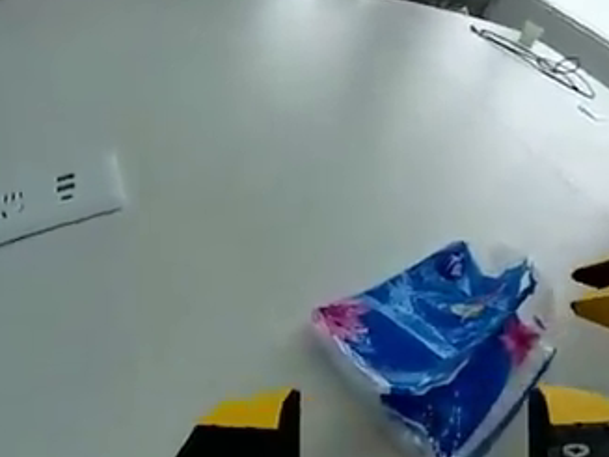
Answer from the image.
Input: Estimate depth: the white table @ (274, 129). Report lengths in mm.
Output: about 329 millimetres
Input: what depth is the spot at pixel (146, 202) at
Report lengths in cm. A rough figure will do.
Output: about 24 centimetres
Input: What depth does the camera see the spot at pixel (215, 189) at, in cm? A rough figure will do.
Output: about 26 centimetres
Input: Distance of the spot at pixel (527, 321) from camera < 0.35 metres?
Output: yes
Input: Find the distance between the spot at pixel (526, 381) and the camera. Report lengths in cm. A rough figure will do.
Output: about 19 centimetres
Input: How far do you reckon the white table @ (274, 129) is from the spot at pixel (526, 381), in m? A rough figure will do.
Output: about 0.27 metres
